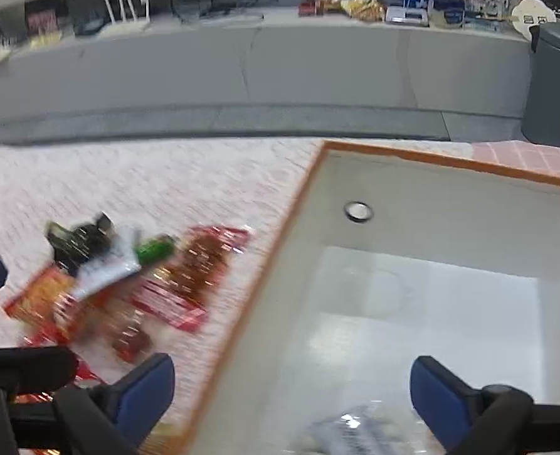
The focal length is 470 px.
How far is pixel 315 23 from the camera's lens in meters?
1.429

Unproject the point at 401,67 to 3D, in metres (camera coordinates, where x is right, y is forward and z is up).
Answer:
(0.393, 1.454, 0.529)

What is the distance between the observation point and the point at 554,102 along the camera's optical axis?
1.232 meters

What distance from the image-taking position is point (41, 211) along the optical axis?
1.749ft

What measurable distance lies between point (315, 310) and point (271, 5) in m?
1.557

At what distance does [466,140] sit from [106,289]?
128.4cm

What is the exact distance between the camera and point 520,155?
1.828ft

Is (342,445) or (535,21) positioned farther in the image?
(535,21)

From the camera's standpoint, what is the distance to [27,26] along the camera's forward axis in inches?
69.81

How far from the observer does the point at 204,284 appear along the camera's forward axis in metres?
0.410

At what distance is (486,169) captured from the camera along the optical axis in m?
0.342

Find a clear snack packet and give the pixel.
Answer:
[355, 445]

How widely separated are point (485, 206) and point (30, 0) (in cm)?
210.4

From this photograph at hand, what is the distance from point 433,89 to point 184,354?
138.4 centimetres

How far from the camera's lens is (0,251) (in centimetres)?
47.9

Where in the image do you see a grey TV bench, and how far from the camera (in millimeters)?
[237, 66], 1541 millimeters

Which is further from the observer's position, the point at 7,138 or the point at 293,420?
the point at 7,138

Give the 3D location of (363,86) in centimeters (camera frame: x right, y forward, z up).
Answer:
(27.7, 152.4, 47.7)

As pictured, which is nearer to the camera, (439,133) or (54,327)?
(54,327)
